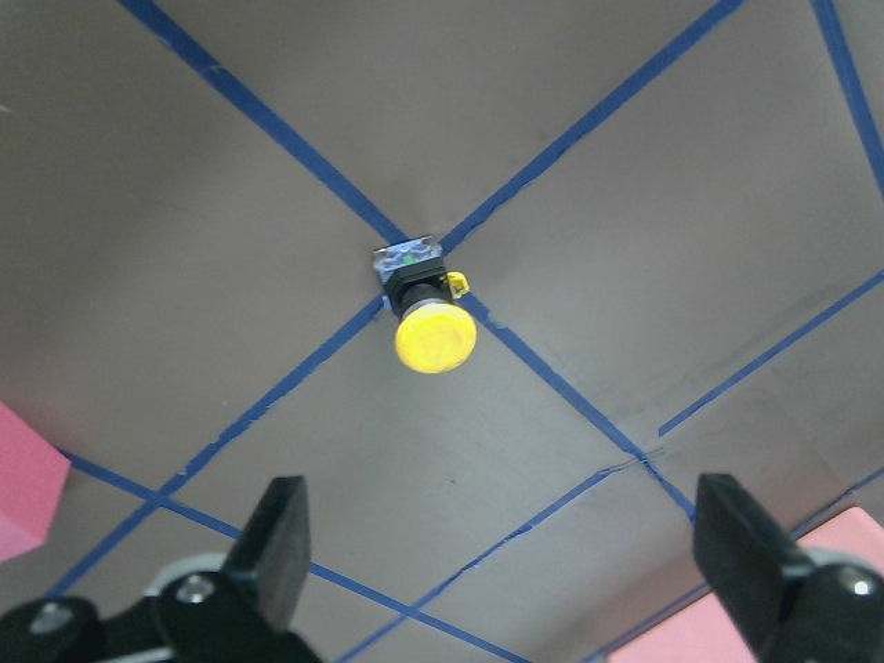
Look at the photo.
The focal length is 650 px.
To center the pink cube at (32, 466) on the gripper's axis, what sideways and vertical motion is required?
Move the gripper 246 millimeters to the left and 75 millimeters down.
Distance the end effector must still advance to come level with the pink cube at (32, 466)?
Still 176 millimeters.
